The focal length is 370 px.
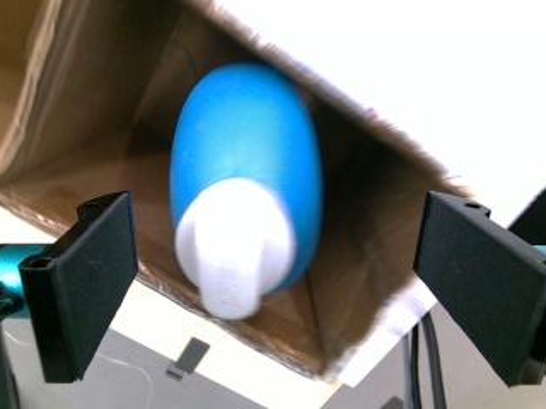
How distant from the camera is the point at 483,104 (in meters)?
0.283

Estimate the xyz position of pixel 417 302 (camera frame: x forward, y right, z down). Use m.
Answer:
(0.339, 0.127, 0.087)

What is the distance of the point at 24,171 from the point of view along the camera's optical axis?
0.471 feet

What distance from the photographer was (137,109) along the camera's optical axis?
276mm

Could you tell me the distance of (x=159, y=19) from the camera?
0.235 metres

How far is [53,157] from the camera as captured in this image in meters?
0.165

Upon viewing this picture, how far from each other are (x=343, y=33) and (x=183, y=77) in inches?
4.74

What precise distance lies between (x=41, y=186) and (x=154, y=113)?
0.149m

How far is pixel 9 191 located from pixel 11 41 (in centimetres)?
15.9

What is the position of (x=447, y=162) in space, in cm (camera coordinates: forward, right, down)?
(29.7, 13.5, -3.2)

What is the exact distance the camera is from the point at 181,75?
0.275 metres

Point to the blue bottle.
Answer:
[246, 179]

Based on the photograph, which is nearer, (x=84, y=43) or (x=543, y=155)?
(x=84, y=43)

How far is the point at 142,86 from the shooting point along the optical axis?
0.861 feet

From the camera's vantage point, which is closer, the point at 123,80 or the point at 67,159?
the point at 67,159

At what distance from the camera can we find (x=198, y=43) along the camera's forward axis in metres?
0.268

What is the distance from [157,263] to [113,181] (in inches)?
2.42

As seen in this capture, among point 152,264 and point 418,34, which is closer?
point 152,264
